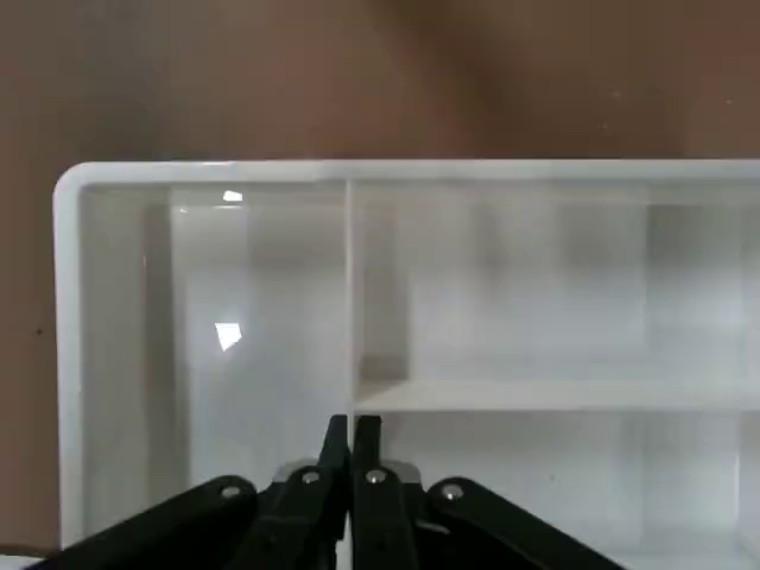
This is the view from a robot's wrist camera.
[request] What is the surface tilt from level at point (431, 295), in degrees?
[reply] 6
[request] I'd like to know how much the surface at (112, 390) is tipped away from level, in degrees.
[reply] 78
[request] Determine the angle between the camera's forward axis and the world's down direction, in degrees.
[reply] 5
